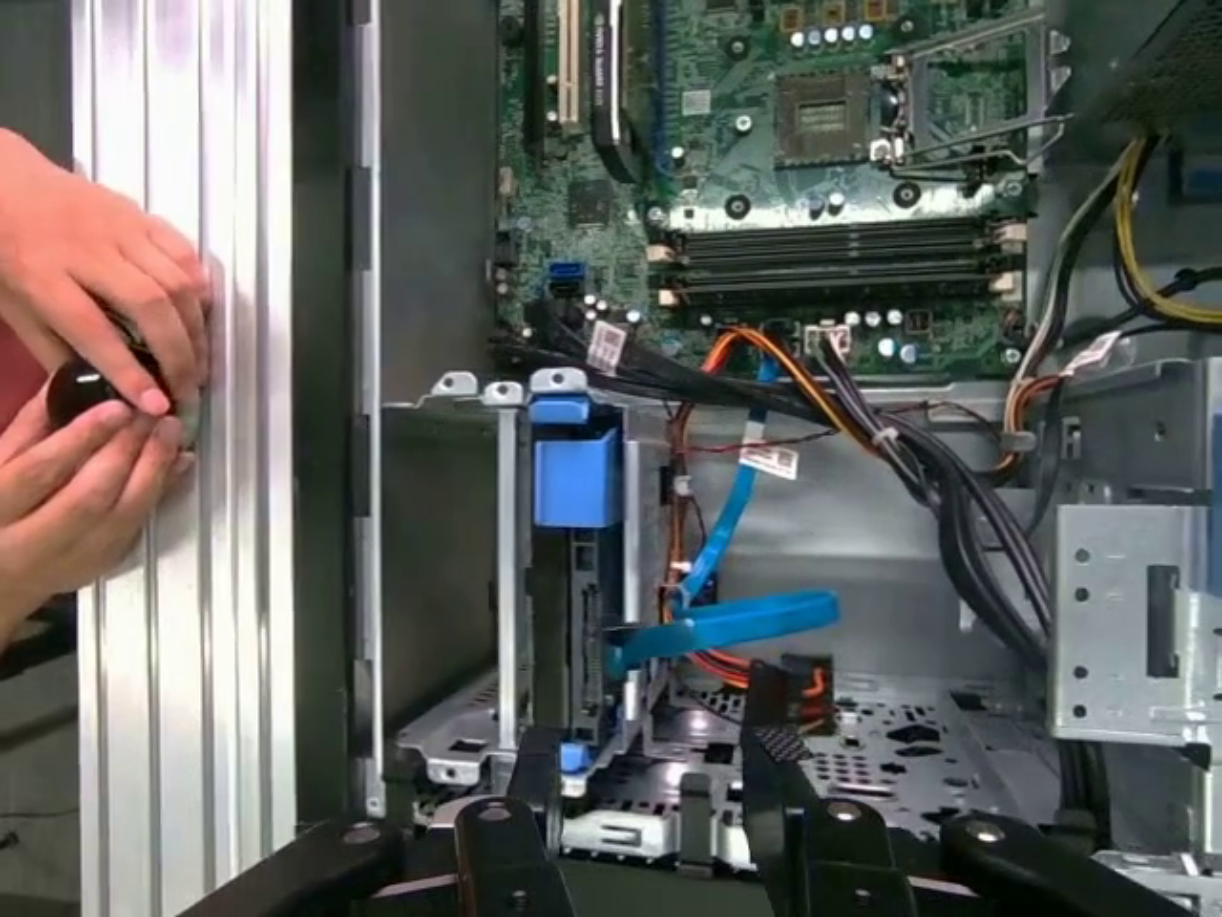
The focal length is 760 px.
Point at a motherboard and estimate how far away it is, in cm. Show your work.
Position in the image: (804, 170)
Endpoints: (499, 191), (1032, 191)
Size in pixels = 1032 − 499 = 533 px
Actual size ≈ 24.5 cm
Distance from the camera = focal length × actual size ÷ size in pixels = 760 × 24.5 ÷ 533 = 34.9 cm
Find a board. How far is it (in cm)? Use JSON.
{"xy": [739, 71], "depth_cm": 35.6}
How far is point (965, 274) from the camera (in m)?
0.32
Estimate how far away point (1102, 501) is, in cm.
24.6
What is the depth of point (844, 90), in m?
0.34
